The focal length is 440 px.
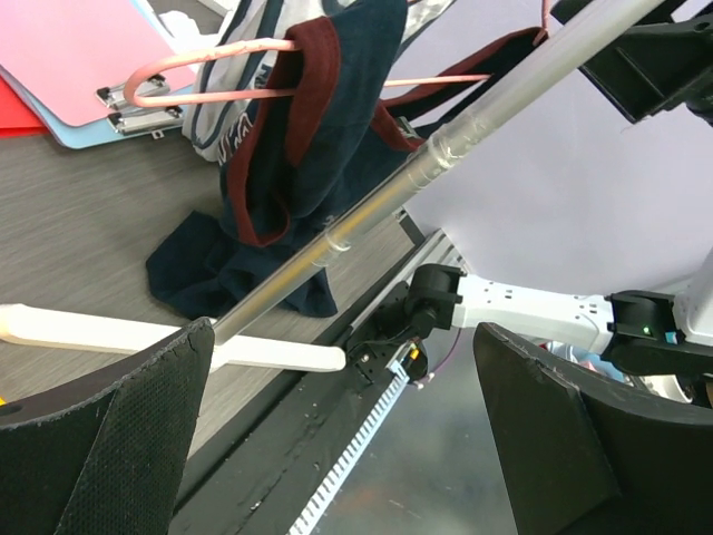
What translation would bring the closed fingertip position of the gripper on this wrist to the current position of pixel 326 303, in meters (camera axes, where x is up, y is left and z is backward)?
(-0.028, 0.038, -0.451)

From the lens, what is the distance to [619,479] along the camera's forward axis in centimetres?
7.0

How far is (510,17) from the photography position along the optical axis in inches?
26.78

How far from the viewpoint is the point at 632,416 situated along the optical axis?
6.7cm

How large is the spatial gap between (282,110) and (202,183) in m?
0.339

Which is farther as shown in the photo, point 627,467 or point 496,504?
point 496,504

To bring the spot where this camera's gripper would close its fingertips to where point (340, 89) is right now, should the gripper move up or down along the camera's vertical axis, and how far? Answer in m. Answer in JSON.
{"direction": "up", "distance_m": 0.119}

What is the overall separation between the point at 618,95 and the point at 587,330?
1.006 feet

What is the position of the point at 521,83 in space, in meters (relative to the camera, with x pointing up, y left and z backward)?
(0.093, -0.082, -0.215)

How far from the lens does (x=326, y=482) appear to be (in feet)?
1.715

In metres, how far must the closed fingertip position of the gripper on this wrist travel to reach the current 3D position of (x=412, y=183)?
0.141

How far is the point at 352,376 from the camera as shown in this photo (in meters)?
0.611

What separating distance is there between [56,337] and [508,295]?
1.644ft

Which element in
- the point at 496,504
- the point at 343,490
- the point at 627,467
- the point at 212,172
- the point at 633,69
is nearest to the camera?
the point at 627,467

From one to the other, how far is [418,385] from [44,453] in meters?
0.656

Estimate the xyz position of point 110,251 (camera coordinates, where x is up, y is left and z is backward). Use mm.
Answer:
(20, 266, -468)

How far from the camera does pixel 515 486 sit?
0.113 meters

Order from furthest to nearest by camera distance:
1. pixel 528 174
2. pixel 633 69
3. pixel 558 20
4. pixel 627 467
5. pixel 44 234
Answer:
pixel 528 174, pixel 44 234, pixel 558 20, pixel 633 69, pixel 627 467

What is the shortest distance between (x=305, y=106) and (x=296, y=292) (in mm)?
325

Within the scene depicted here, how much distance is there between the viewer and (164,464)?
0.107 meters

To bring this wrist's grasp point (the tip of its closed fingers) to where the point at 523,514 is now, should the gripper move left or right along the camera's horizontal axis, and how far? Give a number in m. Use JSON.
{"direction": "right", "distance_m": 0.045}

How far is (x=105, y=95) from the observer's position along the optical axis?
50.4cm

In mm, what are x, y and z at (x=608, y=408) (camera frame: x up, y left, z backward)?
(-23, -42, -73)

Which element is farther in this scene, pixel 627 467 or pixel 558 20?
pixel 558 20

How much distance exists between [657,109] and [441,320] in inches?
13.64

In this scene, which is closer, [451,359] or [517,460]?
[517,460]

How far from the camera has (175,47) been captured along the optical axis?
24.31 inches
